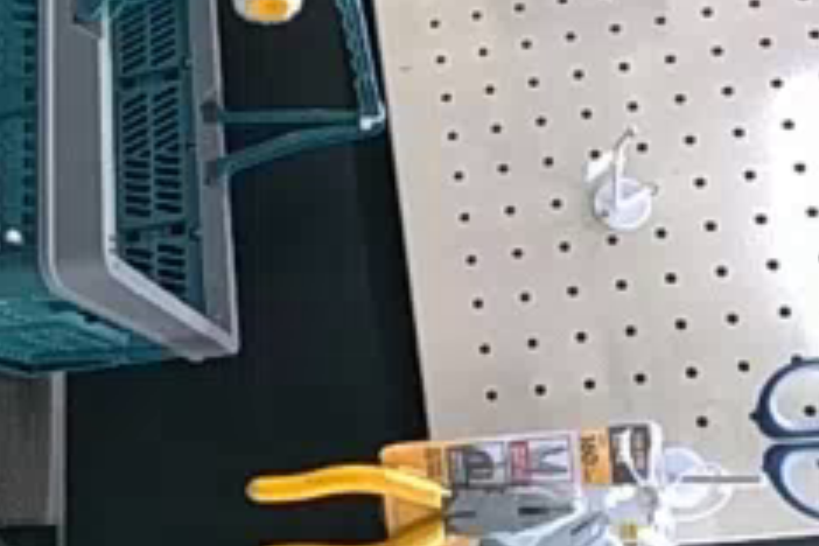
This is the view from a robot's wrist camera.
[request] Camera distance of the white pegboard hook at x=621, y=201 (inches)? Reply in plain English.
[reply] The depth of the white pegboard hook at x=621, y=201 is 18.6 inches.
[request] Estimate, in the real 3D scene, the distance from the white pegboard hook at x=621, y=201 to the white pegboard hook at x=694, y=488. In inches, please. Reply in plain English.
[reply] The distance from the white pegboard hook at x=621, y=201 to the white pegboard hook at x=694, y=488 is 6.9 inches.
